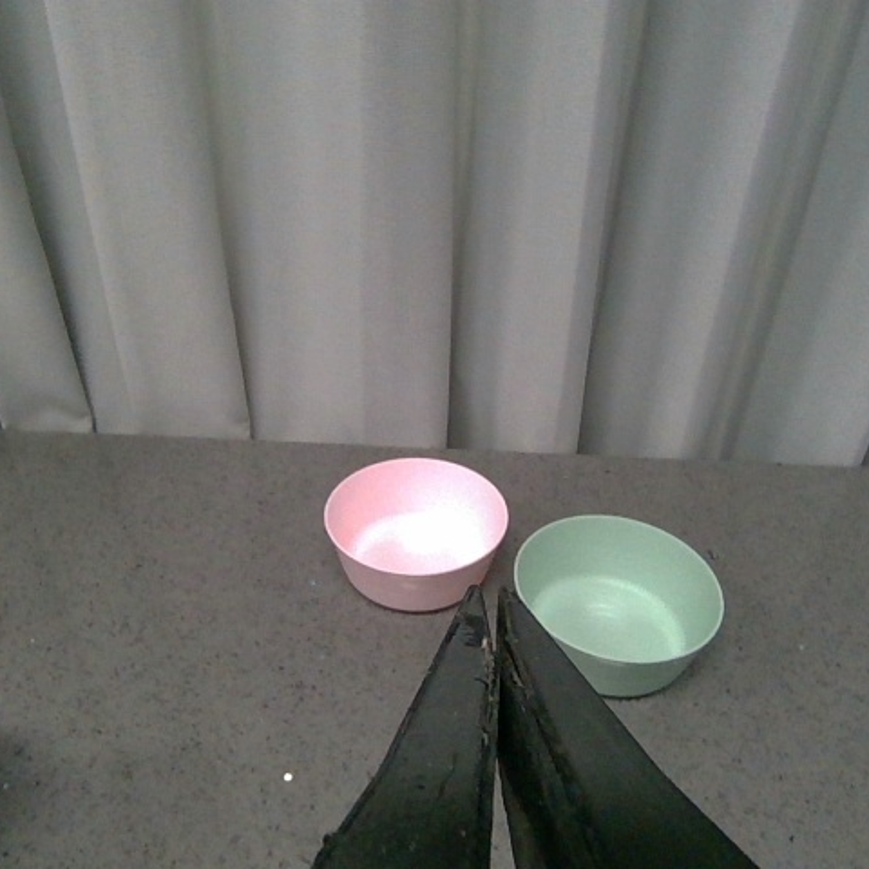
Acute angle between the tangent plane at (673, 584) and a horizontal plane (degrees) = 68
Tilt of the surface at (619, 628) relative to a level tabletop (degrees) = 3
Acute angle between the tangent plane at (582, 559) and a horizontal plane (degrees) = 72
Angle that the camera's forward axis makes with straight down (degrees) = 58
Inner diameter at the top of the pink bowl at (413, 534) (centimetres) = 12
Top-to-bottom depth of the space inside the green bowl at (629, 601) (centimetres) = 4
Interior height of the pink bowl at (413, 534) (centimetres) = 4
